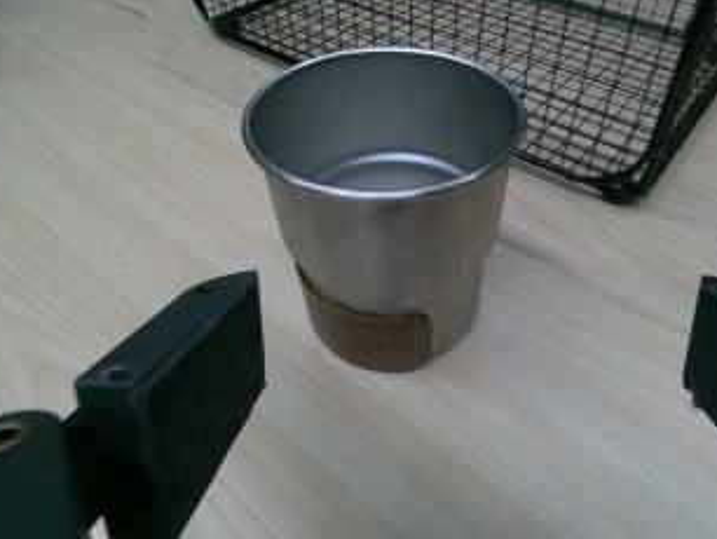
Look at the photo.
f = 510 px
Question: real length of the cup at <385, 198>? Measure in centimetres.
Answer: 10.5 cm

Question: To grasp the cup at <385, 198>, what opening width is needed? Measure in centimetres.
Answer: 6.7 cm

